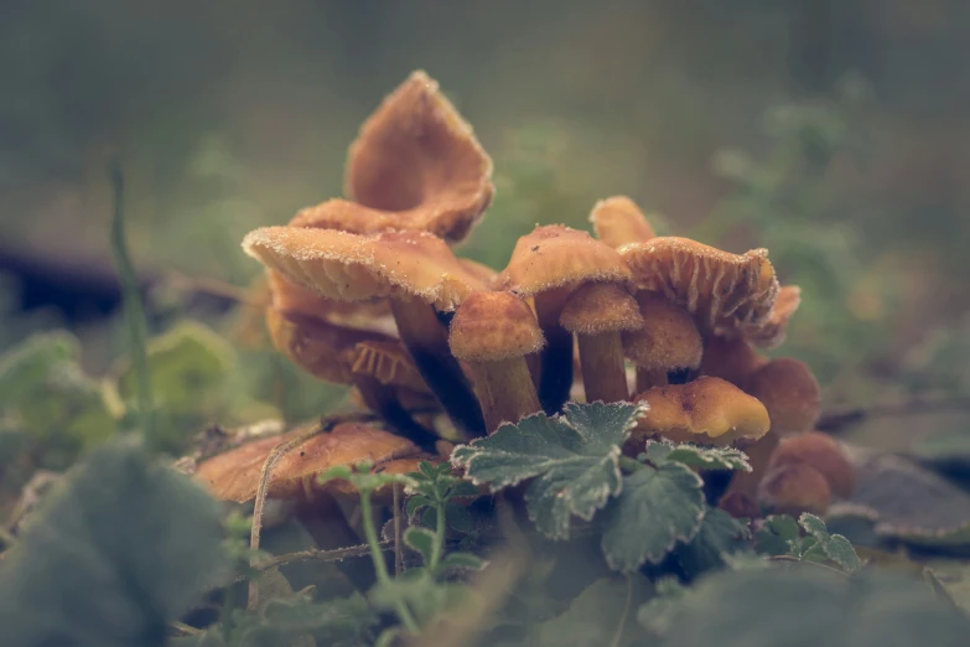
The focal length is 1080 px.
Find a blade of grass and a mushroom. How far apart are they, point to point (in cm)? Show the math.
Blade of grass: at (131, 299), depth ≈ 19.2 cm
Mushroom: at (392, 279), depth ≈ 18.4 cm
Difference across the image ≈ 4.7 cm
Depth difference = 19.2 - 18.4 = 0.8 cm
Distance = sqrt(difference across the image^2 + depth difference^2) = sqrt(4.7^2 + 0.8^2) = 4.8 cm
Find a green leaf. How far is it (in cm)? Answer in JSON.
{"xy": [556, 460], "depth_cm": 17.6}
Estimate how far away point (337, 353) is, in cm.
21.9
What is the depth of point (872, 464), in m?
0.271
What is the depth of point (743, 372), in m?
0.210
